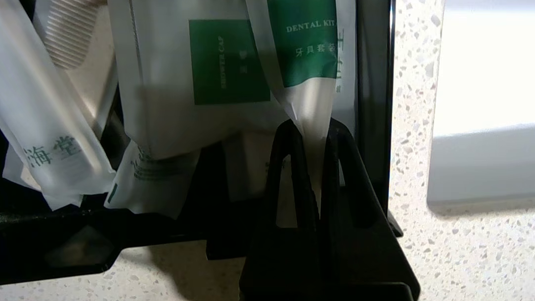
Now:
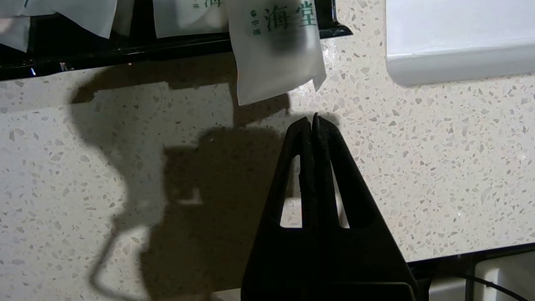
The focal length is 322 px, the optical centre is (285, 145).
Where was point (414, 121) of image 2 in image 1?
[449, 248]
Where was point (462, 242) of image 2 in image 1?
out of view
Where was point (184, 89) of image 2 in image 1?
hidden
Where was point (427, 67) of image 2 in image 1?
[463, 162]
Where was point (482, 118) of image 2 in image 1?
[517, 245]
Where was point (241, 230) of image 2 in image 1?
out of view
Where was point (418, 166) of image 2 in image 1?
[448, 285]
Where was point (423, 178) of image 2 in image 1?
[453, 294]
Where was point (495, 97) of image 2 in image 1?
[533, 228]
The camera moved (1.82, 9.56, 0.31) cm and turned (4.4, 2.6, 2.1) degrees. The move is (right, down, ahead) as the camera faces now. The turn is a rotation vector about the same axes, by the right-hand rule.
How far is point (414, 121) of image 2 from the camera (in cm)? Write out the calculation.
Same point in image 1: (449, 248)
Lens distortion: small
Without the rotation = (449, 248) rotated by (-4.4, -2.6, -2.1) degrees = (439, 267)
Shift in y = 267 − 121 = 146 px
Pixels from centre = 267 − 145 = 122 px
Depth = (focal length × move down − pixels from centre × move ahead) ÷ shift = (322 × 9.56 − 122 × 0.31) ÷ 146 = (3078.32 − 37.82) ÷ 146 = 3040.5 ÷ 146 = 20.8 cm
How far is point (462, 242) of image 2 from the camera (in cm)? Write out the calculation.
Same point in image 1: out of view, so can't triangulate
Depth by eye ≈ 23.6 cm
